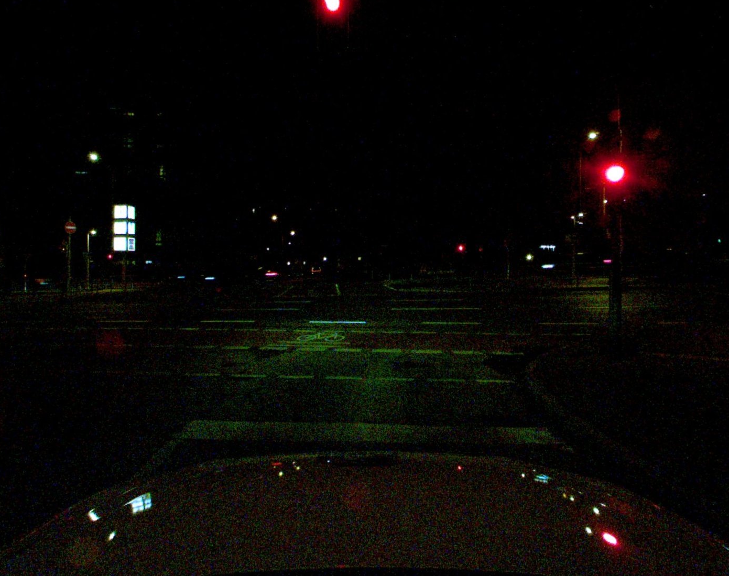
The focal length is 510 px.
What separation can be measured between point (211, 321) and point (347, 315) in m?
3.89

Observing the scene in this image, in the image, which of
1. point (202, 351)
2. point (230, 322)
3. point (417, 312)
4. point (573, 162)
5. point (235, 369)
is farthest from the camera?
point (573, 162)

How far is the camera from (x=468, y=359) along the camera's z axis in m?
8.35

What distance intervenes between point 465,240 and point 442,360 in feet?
145

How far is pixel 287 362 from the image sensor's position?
26.4ft

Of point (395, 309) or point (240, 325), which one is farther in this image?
point (395, 309)

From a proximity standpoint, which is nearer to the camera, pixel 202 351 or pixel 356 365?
pixel 356 365

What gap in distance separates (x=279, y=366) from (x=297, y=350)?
1.27 m

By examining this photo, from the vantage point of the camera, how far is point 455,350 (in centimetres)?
913

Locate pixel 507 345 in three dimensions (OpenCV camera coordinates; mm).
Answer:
(2732, 1076, 9904)

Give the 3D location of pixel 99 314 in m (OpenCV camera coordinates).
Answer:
(-8.64, 0.86, 16.41)

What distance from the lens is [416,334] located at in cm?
1119

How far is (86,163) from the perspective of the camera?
58.4m

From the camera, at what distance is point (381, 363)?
8.00 meters

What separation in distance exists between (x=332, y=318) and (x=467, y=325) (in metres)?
3.77

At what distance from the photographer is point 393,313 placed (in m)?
15.6

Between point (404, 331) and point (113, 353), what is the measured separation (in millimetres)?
6041

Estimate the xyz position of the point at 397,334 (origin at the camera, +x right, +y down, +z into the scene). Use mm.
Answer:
(704, 996, 11146)

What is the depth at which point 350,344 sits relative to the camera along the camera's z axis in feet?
32.0

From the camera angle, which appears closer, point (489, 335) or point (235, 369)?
point (235, 369)

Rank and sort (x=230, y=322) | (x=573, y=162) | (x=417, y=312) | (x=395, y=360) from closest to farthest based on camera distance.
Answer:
(x=395, y=360)
(x=230, y=322)
(x=417, y=312)
(x=573, y=162)

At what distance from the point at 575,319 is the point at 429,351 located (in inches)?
264

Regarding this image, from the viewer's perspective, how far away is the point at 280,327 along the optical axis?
12284 mm
